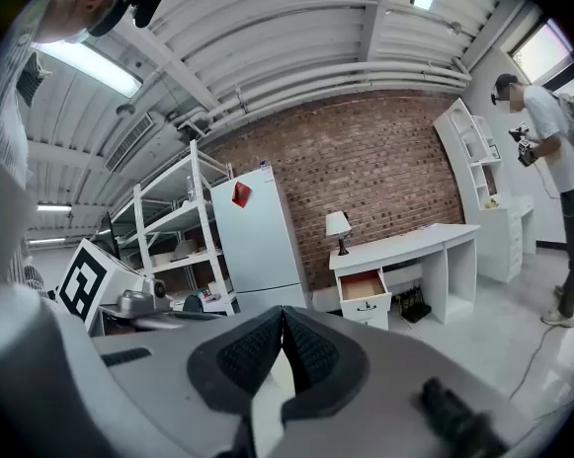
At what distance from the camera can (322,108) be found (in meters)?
1.54

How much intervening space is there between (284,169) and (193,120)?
128.4cm

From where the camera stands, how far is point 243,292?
1071mm

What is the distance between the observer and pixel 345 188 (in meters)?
1.52

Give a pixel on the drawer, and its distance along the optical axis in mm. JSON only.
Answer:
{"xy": [364, 286], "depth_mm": 1003}

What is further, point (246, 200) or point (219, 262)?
point (219, 262)

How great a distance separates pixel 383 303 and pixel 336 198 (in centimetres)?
110.3

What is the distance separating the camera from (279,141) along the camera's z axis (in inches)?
64.73

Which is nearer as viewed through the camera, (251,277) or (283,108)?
(251,277)

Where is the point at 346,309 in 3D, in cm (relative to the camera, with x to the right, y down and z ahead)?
(37.2, 50.2, 83.1)

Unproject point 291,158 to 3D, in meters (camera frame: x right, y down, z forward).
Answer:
(0.059, -0.812, 1.621)

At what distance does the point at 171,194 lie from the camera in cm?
158.7

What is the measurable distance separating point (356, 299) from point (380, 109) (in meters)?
2.17

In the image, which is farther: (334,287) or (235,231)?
(334,287)

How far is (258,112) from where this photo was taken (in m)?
1.49

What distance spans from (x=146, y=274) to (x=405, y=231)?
9.573 feet

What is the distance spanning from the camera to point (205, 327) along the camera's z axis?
69 millimetres

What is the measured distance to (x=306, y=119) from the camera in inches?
62.14
